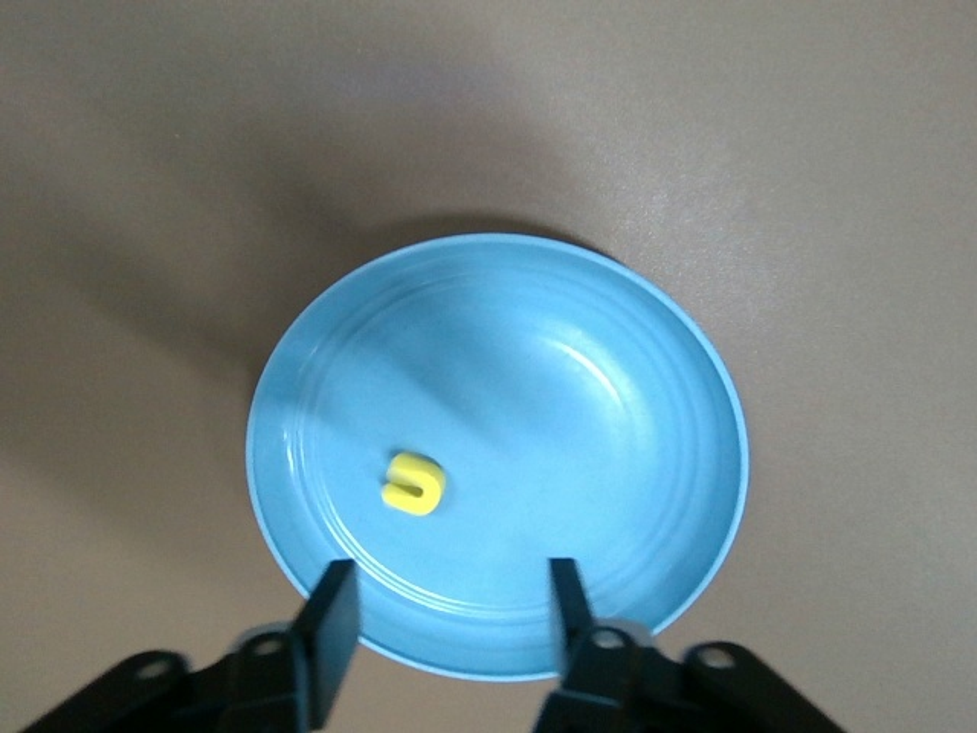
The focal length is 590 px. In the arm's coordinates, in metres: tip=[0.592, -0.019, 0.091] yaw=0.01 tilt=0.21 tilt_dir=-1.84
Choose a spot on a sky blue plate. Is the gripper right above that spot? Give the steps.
Sky blue plate: at (574, 408)
Going straight down, the gripper lands at: (475, 445)
Gap right in the picture ≈ 0.040 m
Gap up in the picture ≈ 0.019 m
Picture right, in the arm's axes = (cos(yaw), sin(yaw)) = (cos(0.01), sin(0.01)) = (1.000, 0.010)
Picture up, in the arm's axes = (-sin(yaw), cos(yaw)) = (-0.010, 1.000)
Move = gap right * picture right + gap up * picture up = 0.040 * (1.000, 0.010) + 0.019 * (-0.010, 1.000) = (0.040, 0.019) m
New position = tip + move = (0.592, -0.019) + (0.040, 0.019) = (0.632, 0.000) m
Length of the move = sqrt(0.040^2 + 0.019^2) = 0.044 m
Lined up (within 0.02 m)? 0.044 >= 0.02, so no
